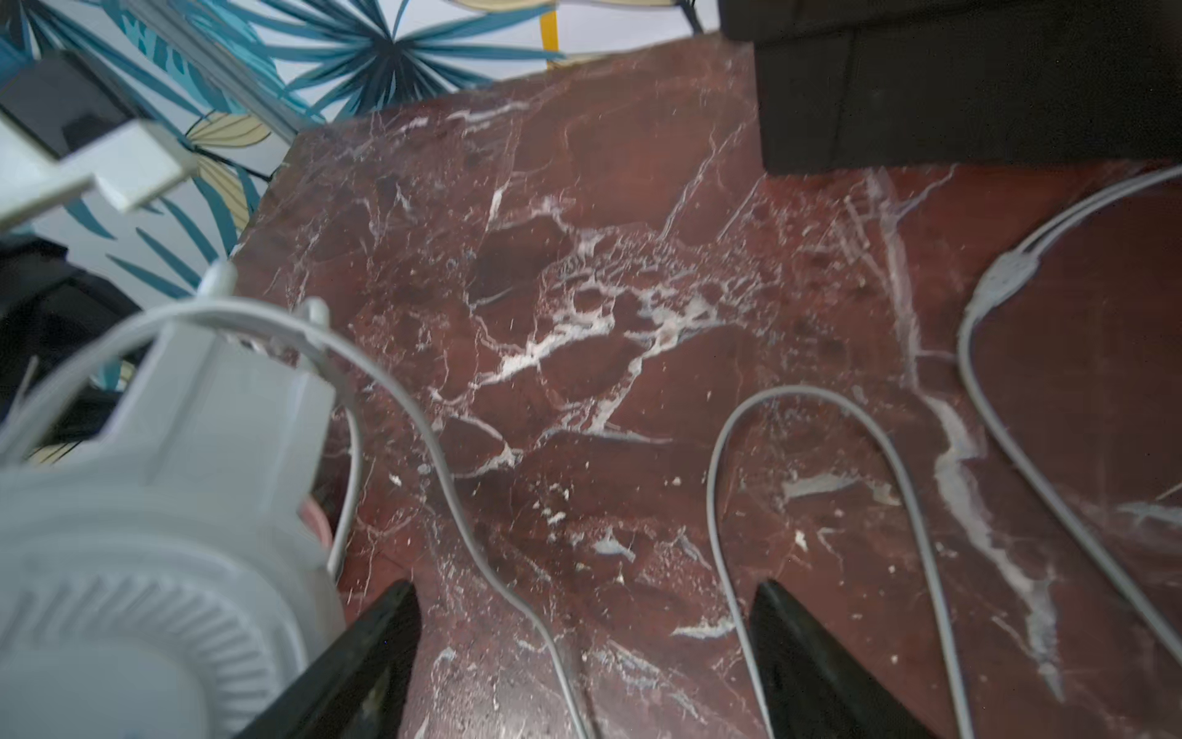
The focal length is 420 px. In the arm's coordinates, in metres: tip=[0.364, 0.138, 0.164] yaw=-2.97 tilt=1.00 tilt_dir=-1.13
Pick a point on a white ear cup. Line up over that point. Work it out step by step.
White ear cup: at (128, 576)
Where the gripper would land: (683, 593)
Error right in the picture ≈ -0.074 m
Error up in the picture ≈ 0.004 m
Picture right, in the arm's axes = (cos(yaw), sin(yaw)) = (cos(-2.97), sin(-2.97)) = (-0.985, -0.171)
Picture up, in the arm's axes = (-sin(yaw), cos(yaw)) = (0.171, -0.985)
Move = error right · picture right + error up · picture up = -0.074 · (-0.985, -0.171) + 0.004 · (0.171, -0.985) = (0.074, 0.009) m
New position = tip + move = (0.364, 0.138) + (0.074, 0.009) = (0.438, 0.147) m
Distance to move = √(0.074² + 0.009²) = 0.075 m
Lined up to begin with (within 0.02 m)? 0.075 ≥ 0.02, so no
